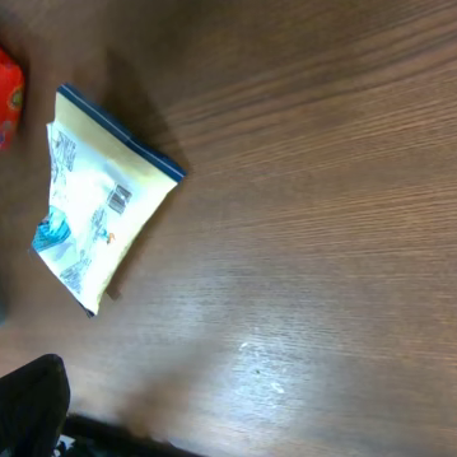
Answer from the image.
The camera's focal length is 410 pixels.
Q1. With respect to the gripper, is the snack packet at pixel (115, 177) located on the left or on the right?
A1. Left

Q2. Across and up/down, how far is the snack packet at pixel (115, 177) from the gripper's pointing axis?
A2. Left by 13.6 cm, then down by 4.1 cm

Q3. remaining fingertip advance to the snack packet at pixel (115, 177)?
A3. Approximately 27.8 cm

